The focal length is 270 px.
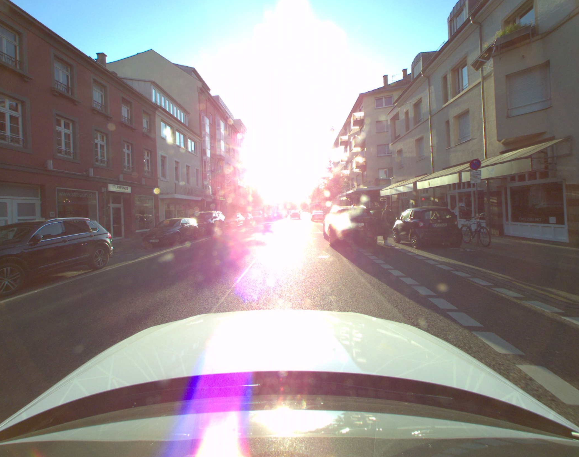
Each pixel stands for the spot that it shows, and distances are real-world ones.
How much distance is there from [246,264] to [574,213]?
429 inches

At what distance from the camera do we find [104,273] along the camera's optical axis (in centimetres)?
739

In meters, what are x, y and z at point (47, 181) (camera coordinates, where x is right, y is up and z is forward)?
(-10.64, 2.01, 11.06)

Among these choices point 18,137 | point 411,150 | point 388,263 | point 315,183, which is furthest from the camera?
point 315,183

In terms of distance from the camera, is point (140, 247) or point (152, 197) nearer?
point (140, 247)

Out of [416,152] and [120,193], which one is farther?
[416,152]

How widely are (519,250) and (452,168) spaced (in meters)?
8.43

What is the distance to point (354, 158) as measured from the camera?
42853 mm

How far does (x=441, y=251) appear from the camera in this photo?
953cm

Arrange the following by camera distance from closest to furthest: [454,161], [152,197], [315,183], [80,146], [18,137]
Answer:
[18,137] → [80,146] → [454,161] → [152,197] → [315,183]

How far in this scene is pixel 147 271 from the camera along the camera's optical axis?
7.35 m

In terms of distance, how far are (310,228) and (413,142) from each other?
34.1 feet

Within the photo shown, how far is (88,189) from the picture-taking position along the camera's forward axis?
13326 mm

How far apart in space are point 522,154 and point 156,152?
21.4 m

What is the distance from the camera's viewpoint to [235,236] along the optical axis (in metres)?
16.7

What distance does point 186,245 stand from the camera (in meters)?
13.7

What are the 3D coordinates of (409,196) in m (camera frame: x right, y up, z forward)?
(9.81, 2.68, 22.65)

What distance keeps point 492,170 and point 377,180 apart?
24453mm

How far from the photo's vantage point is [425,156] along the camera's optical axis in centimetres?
1935

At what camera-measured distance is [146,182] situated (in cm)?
1868

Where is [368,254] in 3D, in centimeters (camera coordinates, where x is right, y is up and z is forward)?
(263, -83, 938)

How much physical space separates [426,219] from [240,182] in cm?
4189

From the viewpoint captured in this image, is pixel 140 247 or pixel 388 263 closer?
pixel 388 263
